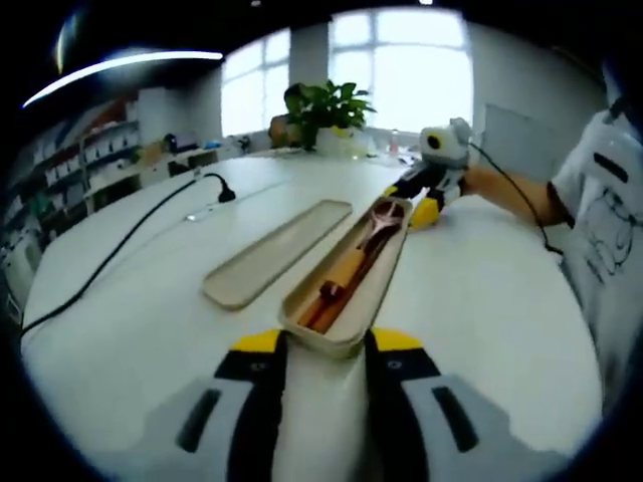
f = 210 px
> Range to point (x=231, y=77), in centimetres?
268.7 centimetres
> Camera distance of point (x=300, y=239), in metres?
0.241 metres
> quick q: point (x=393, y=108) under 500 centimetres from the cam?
Yes
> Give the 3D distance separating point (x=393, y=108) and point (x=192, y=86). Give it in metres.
4.475 metres
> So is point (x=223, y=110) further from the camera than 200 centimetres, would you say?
Yes
